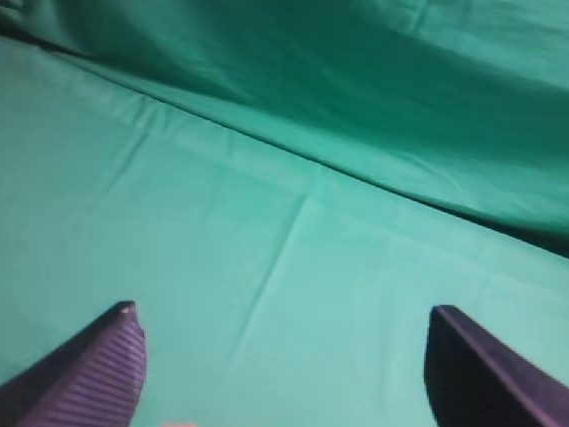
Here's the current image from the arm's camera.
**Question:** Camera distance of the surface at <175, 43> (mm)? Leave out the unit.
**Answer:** 624

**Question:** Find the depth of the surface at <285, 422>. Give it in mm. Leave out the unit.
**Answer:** 474

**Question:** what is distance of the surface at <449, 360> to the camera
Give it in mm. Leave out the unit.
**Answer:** 105

